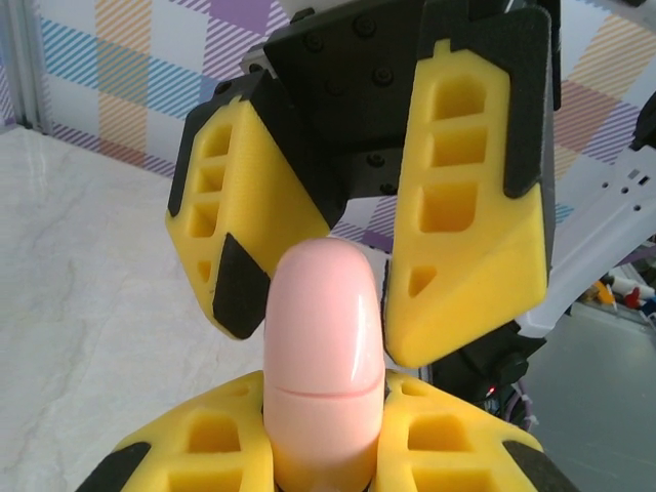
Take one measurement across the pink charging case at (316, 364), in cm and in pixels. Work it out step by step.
Actual span ~ 1.9 cm
Edge pixels: (263, 364), (384, 364)
Apparent span = 384 - 263 = 121 px
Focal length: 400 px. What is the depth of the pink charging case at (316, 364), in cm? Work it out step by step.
Depth = focal length * actual span / apparent span = 400 * 1.9 / 121 = 6.3 cm
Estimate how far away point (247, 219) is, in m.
0.106
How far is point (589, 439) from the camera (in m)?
0.520
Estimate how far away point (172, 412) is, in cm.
6.9
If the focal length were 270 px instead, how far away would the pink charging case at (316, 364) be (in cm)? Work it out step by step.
Depth = focal length * actual span / apparent span = 270 * 1.9 / 121 = 4.2 cm
